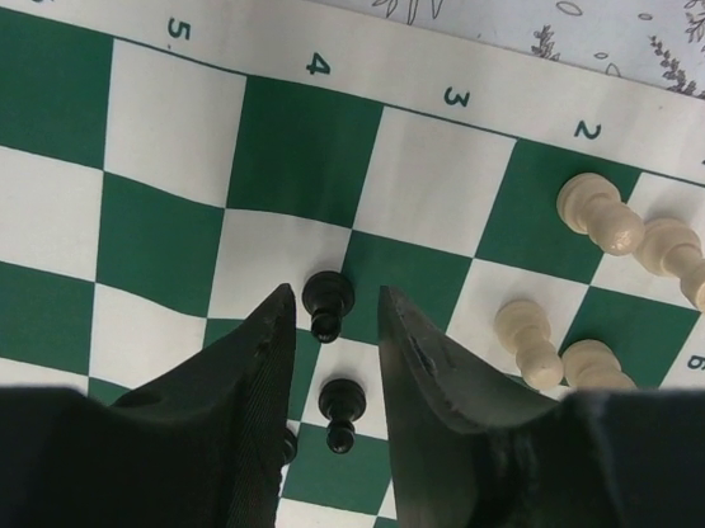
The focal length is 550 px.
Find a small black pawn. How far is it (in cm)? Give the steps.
Position in the image: (341, 394)
Opposite edges: (342, 378), (342, 453)
Span in pixels = 453 - 378 = 75 px
Actual span ≈ 2.4 cm
Depth = focal length * actual span / span in pixels = 550 * 2.4 / 75 = 17.6 cm
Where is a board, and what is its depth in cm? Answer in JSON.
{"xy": [187, 140], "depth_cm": 15.0}
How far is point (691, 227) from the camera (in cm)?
15.7
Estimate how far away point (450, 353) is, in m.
0.095
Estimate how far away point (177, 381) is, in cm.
8.2
